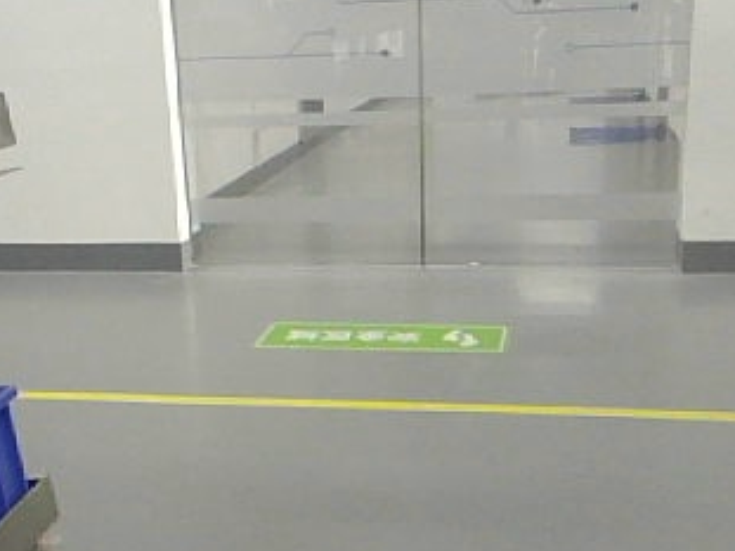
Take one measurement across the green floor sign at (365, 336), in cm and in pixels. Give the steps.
Actual span: about 71.6 cm
Endpoints: (263, 335), (506, 339)
Span in the image = sqrt((506 - 263)^2 + (339 - 335)^2) = 243 px
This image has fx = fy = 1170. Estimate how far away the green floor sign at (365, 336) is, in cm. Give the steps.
Depth = focal length * actual span / span in the image = 1170 * 71.6 / 243 = 344.7 cm
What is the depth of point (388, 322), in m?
3.53
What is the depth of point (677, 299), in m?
3.59
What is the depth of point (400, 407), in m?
2.86
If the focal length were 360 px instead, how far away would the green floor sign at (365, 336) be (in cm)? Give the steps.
Depth = focal length * actual span / span in the image = 360 * 71.6 / 243 = 106.1 cm
